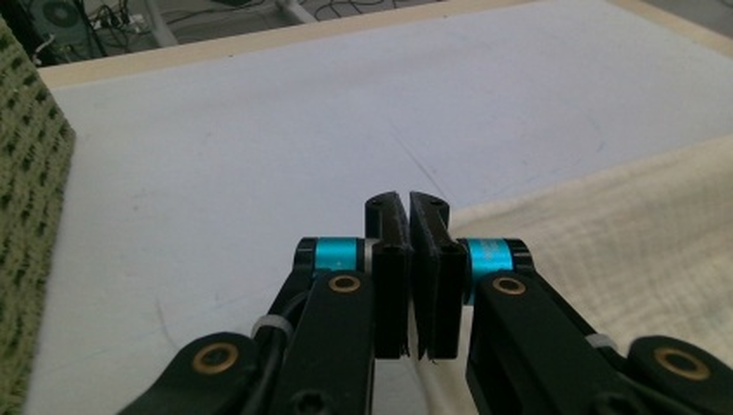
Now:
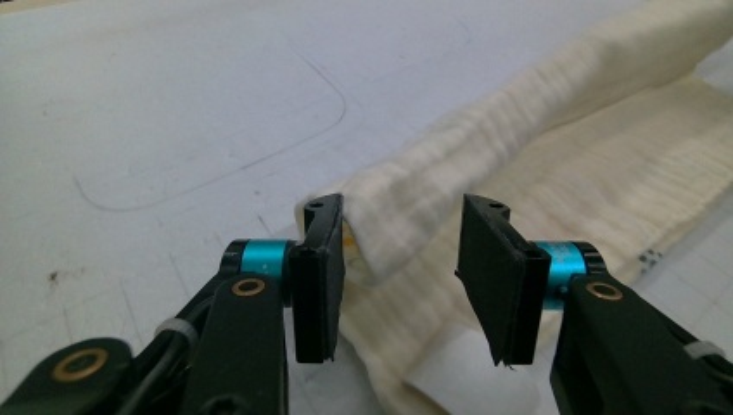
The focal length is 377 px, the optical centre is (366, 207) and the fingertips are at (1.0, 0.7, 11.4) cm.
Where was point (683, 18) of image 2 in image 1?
out of view
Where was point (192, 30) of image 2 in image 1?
[291, 108]
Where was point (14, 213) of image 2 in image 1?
[91, 348]
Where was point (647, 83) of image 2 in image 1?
out of view
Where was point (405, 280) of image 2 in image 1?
out of view
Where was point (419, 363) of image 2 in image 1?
out of view
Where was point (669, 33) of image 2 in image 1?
out of view
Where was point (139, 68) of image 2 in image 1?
[234, 154]
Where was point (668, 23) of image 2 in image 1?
out of view
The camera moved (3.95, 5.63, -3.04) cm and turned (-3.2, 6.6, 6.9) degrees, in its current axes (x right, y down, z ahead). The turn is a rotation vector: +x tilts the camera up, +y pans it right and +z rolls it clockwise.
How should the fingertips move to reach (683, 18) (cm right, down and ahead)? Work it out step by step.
Same point in image 1: out of view, so can't triangulate
Estimated depth ≈ 21.0 cm
Right of the camera ≈ 17.8 cm
Down from the camera ≈ -10.7 cm
Offset = (right, down, depth) - fingertips = (17.8, -10.7, 21.0) - (1.0, 0.7, 11.4) = (16.8, -11.4, 9.6) cm
Between the fingers? no
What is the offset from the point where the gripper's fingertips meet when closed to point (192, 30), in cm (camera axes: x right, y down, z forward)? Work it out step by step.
Same point in image 1: (291, 108)
Lens distortion: small
Corrected for the turn = (291, 108) rotated by (3.2, -6.6, -6.9) degrees = (230, 95)
Disparity in y = 95 - 30 = 65 px
Pixels from centre = 95 - 207 = -112 px
Depth = (focal length × move down - pixels from centre × move ahead) / disparity = (377 × 5.63 - (-112) × (-3.04)) / 65 = (2122.51 - 340.48) / 65 = 1782.03 / 65 = 27.4 cm
Right of the camera ≈ -12.8 cm
Down from the camera ≈ -13.0 cm
Offset = (right, down, depth) - fingertips = (-12.8, -13.0, 27.4) - (1.0, 0.7, 11.4) = (-13.8, -13.7, 16.0) cm
Between the fingers? no
